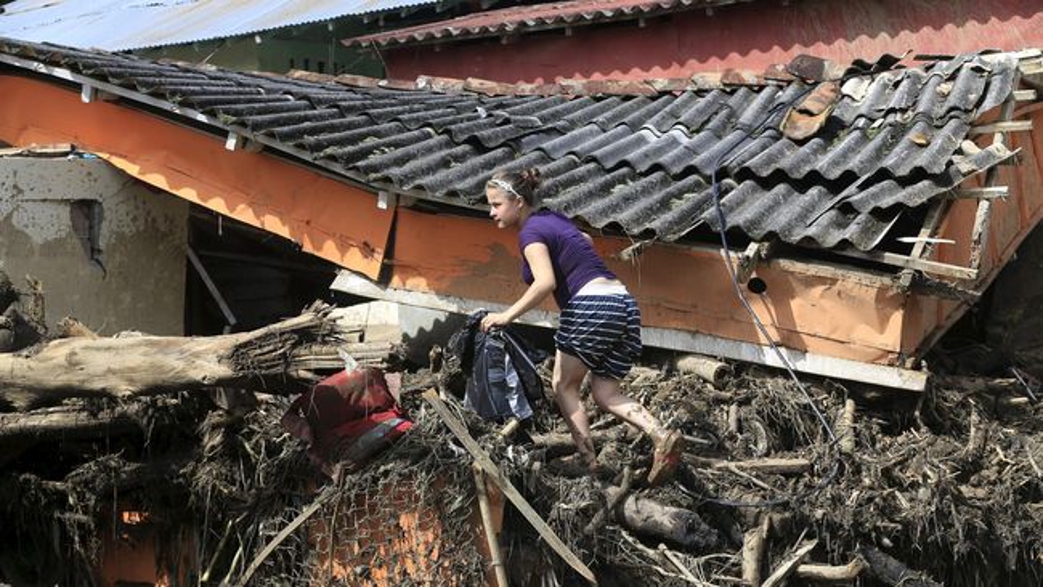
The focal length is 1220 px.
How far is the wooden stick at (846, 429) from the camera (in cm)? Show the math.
Endpoints: (845, 398), (844, 453)
Physical span: about 30.2 cm
Span in pixels = sqrt((845 - 844)^2 + (453 - 398)^2) = 55 px
Depth = focal length * physical span / span in pixels = 1220 * 30.2 / 55 = 669.9 cm
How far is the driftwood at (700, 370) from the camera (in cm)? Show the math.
Endpoints: (677, 357), (730, 378)
Physical span: about 33.3 cm
Span in pixels = sqrt((730 - 677)^2 + (378 - 357)^2) = 57 px
Depth = focal length * physical span / span in pixels = 1220 * 33.3 / 57 = 712.7 cm
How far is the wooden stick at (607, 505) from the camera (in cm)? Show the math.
Endpoints: (632, 469), (588, 535)
Physical span: about 38.2 cm
Span in pixels = sqrt((632 - 588)^2 + (535 - 469)^2) = 79 px
Depth = focal length * physical span / span in pixels = 1220 * 38.2 / 79 = 589.9 cm
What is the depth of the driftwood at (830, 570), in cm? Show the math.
Endpoints: (794, 574), (865, 566)
Physical span: about 35.2 cm
Span in pixels = sqrt((865 - 794)^2 + (574 - 566)^2) = 71 px
Depth = focal length * physical span / span in pixels = 1220 * 35.2 / 71 = 604.8 cm
